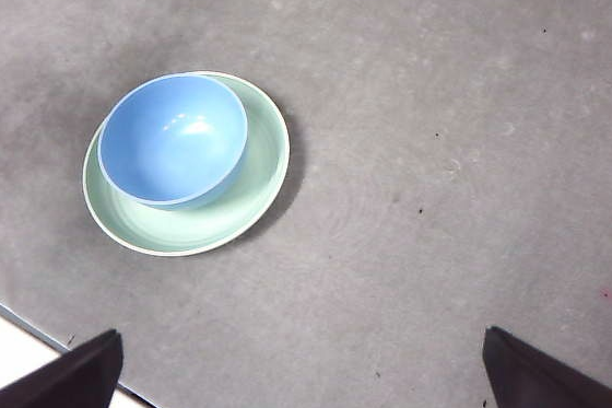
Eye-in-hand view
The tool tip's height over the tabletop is 290 millimeters.
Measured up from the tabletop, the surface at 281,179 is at 17 millimeters.
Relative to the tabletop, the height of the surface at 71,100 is 0 millimeters.
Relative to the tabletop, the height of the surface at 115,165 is 45 millimeters.
